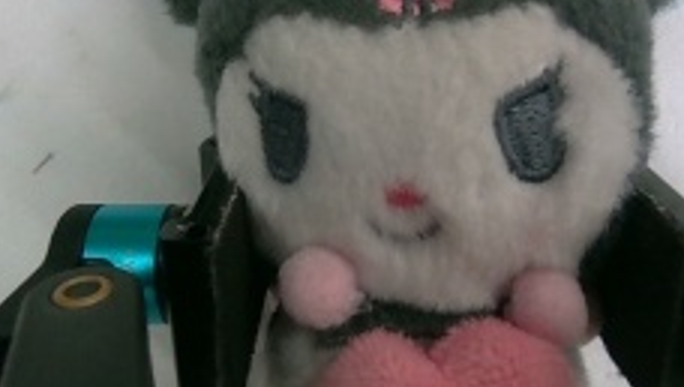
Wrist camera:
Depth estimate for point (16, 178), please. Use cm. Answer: 11.6cm.
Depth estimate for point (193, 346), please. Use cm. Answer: 7.1cm.
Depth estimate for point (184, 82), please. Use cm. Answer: 11.9cm.
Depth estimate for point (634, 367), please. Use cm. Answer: 8.1cm.
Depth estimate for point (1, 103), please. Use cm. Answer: 11.7cm.
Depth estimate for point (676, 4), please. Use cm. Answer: 12.6cm.
